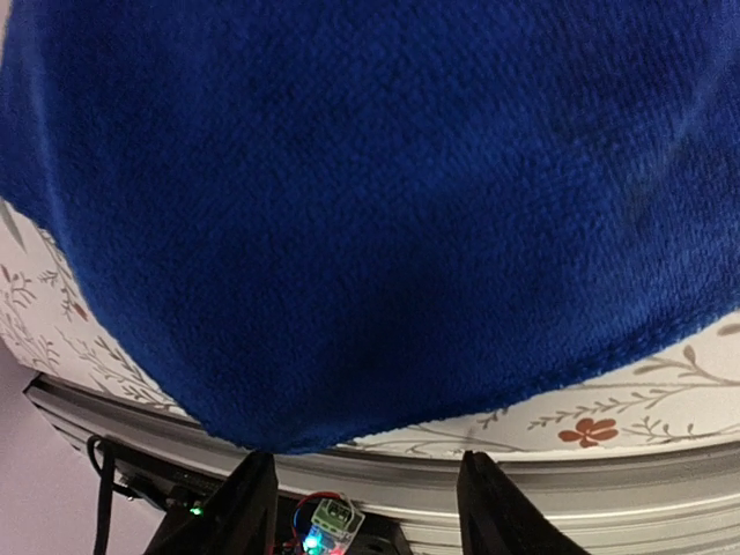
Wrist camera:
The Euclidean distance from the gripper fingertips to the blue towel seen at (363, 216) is 7 cm.
